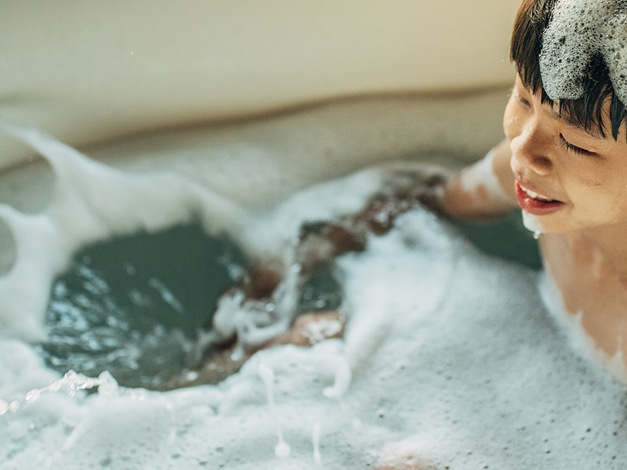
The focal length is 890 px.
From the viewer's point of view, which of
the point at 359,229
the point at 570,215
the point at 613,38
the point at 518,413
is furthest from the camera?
the point at 359,229

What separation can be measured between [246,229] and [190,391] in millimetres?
244

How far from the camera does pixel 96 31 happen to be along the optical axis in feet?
3.39

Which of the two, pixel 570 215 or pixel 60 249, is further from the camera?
pixel 60 249

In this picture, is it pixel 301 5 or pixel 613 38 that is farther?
pixel 301 5

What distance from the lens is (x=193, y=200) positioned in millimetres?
1115

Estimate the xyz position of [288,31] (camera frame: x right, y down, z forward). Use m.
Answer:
(-0.03, -0.24, 1.07)

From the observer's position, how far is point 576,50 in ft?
1.97

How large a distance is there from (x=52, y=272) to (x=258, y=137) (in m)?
0.30

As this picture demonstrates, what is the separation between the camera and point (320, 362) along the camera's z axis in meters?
0.93

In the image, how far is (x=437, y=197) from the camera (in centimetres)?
104

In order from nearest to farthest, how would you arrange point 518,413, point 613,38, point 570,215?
point 613,38 → point 570,215 → point 518,413

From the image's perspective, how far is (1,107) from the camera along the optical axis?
41.3 inches

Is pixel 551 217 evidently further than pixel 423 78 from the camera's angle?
No

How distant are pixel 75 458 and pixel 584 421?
49cm

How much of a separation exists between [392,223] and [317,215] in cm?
9

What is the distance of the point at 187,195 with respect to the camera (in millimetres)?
1113

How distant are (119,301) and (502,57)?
21.7 inches

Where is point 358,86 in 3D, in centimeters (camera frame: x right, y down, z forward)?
(6, -19, 114)

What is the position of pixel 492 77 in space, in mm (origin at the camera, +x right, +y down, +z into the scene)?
(232, -204, 1138)

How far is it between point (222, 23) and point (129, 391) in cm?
43

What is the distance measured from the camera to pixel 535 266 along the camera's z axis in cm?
99

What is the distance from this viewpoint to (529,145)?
0.65 metres
